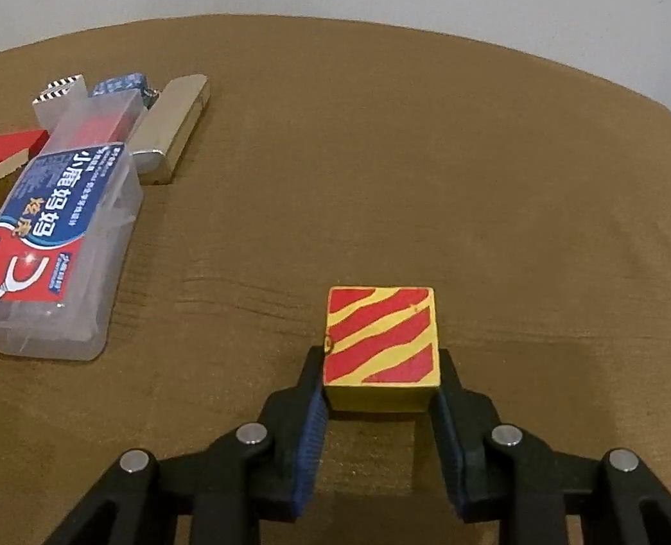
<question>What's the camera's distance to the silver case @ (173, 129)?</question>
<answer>7.2in</answer>
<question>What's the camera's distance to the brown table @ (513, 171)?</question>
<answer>8.2in</answer>
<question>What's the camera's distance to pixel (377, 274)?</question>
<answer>6.3in</answer>
